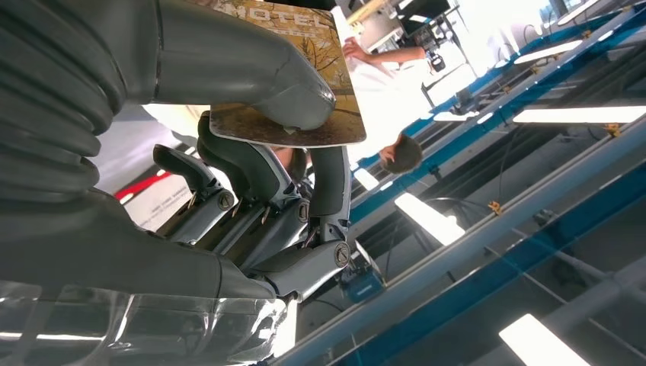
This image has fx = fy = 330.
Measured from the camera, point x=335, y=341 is 2.39 metres away.
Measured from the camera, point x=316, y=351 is 2.40 metres away.
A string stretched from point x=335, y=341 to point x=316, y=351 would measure 0.16 metres.
